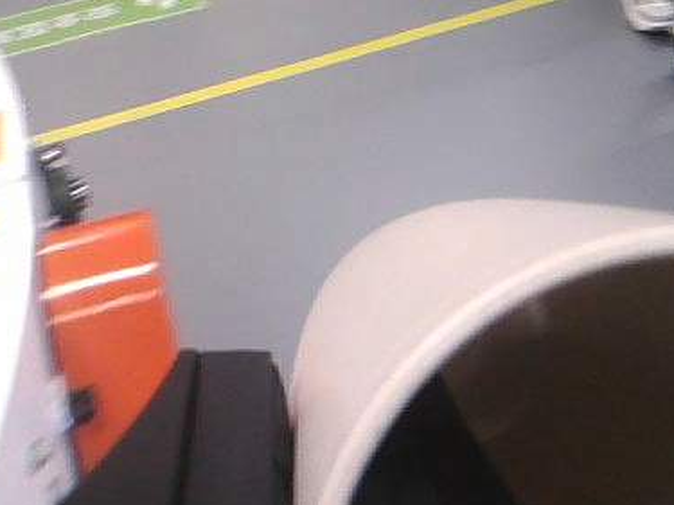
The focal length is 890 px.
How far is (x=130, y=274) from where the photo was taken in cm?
63.5

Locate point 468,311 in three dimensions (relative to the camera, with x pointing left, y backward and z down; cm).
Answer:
(-1.2, -8.5, 0.5)

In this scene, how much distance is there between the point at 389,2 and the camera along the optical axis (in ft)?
8.704

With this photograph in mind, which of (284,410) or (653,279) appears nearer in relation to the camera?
(284,410)

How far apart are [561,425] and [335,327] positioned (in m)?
0.067

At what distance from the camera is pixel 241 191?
2.017 meters

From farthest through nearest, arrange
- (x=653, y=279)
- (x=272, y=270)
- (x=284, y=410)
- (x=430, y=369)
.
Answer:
1. (x=272, y=270)
2. (x=653, y=279)
3. (x=284, y=410)
4. (x=430, y=369)

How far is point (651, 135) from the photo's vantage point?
6.690 feet

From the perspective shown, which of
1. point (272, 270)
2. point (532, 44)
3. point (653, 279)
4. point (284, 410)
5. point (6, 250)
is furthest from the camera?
point (532, 44)

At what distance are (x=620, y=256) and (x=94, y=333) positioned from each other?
0.582 meters

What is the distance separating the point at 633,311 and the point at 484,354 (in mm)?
34

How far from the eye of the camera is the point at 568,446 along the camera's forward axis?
16.9 centimetres

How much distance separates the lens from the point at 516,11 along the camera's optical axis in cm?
253.1

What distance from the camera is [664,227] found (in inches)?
3.43

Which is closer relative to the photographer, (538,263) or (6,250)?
(538,263)

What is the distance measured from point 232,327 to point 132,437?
1.624m

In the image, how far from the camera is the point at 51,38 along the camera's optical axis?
2.684 m

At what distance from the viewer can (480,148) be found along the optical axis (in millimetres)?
2058

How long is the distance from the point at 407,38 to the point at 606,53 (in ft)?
1.749

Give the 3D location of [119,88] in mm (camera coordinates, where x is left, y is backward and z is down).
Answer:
(599, -2412, -452)

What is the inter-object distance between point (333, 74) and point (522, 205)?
2289 mm

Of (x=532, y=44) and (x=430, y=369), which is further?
(x=532, y=44)

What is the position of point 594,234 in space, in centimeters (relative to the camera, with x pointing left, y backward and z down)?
(-2.5, -8.9, -0.2)
